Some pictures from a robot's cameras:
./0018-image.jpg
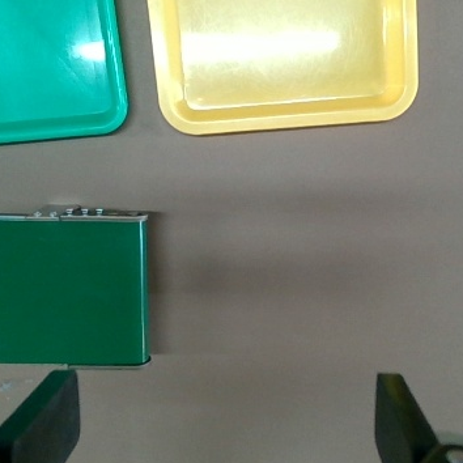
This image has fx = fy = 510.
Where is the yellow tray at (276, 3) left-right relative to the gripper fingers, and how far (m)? Right: 0.025 metres.
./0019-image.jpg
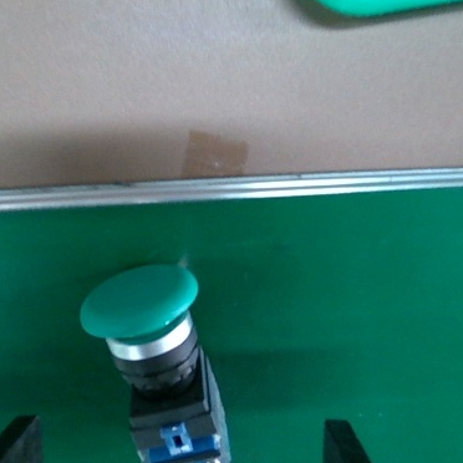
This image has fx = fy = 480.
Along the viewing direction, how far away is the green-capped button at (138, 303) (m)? 0.158 metres.
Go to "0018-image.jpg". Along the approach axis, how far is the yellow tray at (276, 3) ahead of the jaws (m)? 0.383 metres.
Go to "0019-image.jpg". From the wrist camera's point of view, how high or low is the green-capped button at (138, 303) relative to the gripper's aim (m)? Up: 0.045 metres.
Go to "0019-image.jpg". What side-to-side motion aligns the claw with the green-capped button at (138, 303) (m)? Left: 0.015 metres.
